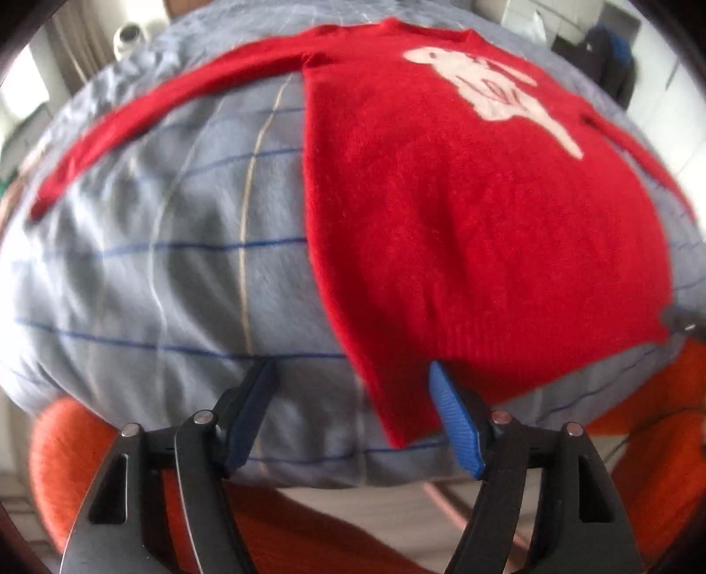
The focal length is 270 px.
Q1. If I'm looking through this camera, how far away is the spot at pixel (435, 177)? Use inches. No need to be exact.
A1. About 5 in.

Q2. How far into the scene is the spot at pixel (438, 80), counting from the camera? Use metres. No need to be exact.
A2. About 0.17 m.

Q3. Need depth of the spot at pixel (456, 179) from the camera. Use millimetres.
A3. About 122 mm.

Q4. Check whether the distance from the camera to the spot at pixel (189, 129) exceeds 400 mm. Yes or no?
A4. No.

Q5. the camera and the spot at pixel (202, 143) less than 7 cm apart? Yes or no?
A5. No.

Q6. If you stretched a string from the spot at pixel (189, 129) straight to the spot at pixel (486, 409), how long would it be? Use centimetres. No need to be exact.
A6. About 23 cm.

